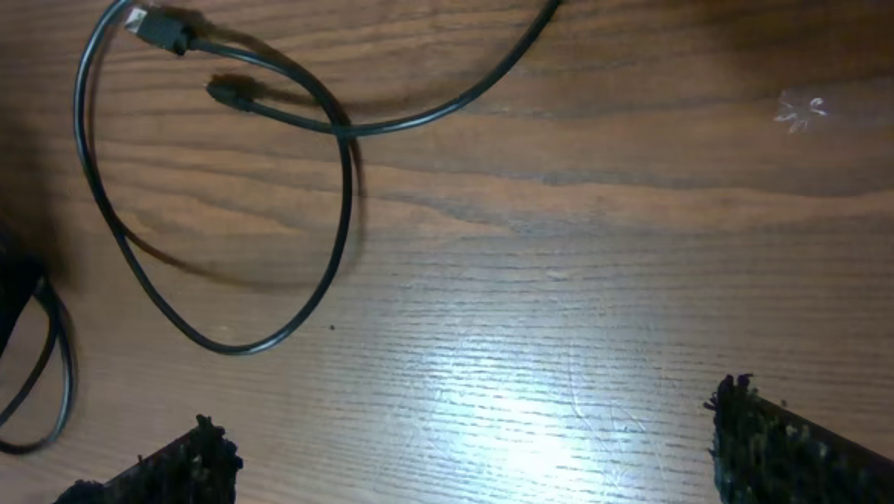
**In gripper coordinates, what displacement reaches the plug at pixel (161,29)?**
0.138 metres to the left, 0.079 metres up and 0.183 metres forward.

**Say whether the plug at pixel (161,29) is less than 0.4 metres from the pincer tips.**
Yes.

